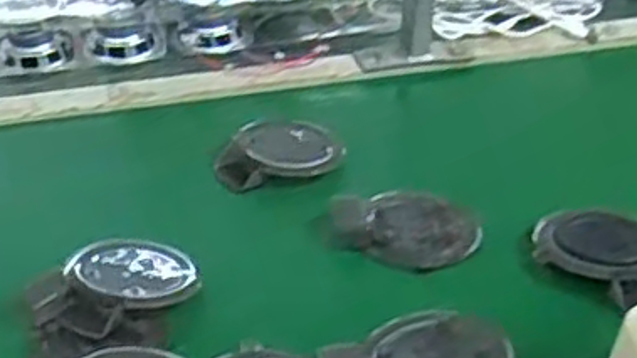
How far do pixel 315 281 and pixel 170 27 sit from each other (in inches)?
14.80

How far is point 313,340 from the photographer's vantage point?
1.973ft

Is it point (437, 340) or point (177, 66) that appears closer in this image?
point (437, 340)

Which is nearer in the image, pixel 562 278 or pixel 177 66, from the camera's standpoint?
pixel 562 278

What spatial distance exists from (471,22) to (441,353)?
19.08 inches

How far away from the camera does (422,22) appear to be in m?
0.89

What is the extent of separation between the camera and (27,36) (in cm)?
88.0

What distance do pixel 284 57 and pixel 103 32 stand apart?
0.580ft

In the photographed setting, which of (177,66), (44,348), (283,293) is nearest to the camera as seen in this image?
(44,348)

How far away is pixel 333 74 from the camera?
2.868ft

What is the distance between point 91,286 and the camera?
1.938 feet

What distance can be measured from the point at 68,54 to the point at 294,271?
14.48 inches

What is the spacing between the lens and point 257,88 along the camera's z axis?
844 millimetres

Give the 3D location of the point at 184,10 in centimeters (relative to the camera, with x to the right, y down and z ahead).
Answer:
(-13.1, -16.3, 91.9)

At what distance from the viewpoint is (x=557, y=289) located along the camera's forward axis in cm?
66.3

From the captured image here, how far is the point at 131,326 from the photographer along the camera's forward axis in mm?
576

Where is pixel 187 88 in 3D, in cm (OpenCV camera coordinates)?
(-11.8, -8.2, 84.7)

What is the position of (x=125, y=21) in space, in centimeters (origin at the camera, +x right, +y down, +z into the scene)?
(-18.7, -15.3, 91.0)

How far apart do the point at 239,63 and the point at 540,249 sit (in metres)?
0.35

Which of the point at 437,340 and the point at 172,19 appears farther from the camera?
the point at 172,19

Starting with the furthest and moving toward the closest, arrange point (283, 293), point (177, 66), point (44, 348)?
point (177, 66) > point (283, 293) > point (44, 348)

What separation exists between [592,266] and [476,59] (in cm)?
32.3

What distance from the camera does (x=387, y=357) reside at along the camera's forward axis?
0.58 m
